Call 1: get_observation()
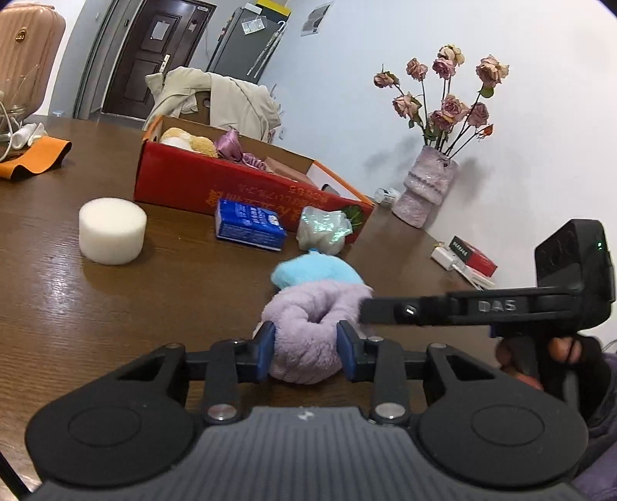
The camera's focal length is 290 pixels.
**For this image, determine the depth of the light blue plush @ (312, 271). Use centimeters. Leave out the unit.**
25.1

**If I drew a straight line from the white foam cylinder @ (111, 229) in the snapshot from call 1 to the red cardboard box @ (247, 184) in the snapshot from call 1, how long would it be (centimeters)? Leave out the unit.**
17.3

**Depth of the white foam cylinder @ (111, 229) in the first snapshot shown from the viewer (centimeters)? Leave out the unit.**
17.6

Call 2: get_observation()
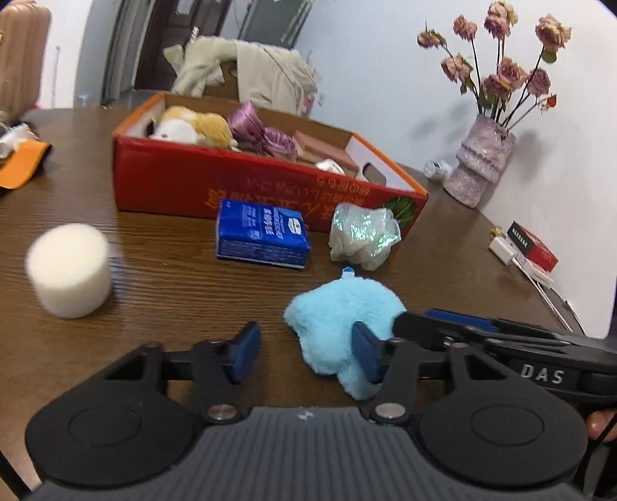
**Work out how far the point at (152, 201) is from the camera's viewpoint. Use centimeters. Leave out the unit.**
22.2

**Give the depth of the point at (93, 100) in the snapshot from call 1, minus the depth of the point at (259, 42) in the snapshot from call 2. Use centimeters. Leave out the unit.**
45.9

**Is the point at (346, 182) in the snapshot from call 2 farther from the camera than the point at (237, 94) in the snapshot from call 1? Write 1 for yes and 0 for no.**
0

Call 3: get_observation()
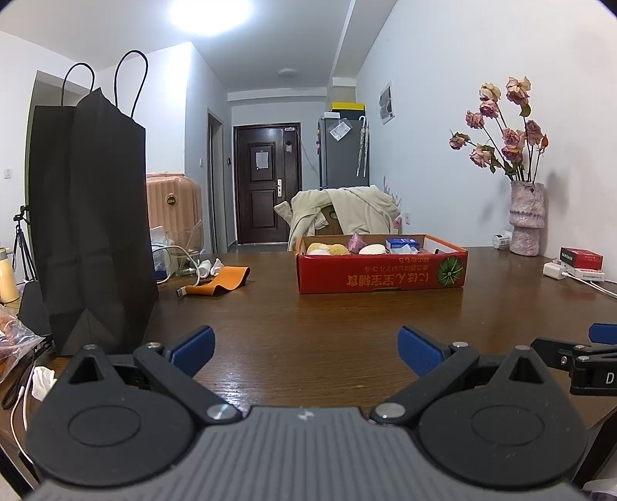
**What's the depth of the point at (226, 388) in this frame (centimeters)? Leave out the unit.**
25.3

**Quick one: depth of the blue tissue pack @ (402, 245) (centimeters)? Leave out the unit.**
65.5

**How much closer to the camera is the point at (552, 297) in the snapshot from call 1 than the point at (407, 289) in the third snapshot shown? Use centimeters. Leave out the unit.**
38.7

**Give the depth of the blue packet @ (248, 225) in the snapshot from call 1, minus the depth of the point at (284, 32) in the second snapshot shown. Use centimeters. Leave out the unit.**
-191.5

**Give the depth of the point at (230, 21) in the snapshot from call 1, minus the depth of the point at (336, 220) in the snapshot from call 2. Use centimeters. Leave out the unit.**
187.0

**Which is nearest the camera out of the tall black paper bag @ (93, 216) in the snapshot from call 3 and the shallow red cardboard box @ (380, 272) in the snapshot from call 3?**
tall black paper bag

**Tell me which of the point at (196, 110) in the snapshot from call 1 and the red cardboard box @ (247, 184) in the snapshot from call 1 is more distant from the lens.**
point at (196, 110) in the snapshot from call 1

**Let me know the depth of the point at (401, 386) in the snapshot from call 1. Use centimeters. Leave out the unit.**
7.0

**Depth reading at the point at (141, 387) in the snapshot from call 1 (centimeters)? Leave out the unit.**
6.1

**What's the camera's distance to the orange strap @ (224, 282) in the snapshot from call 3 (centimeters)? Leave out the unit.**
55.8

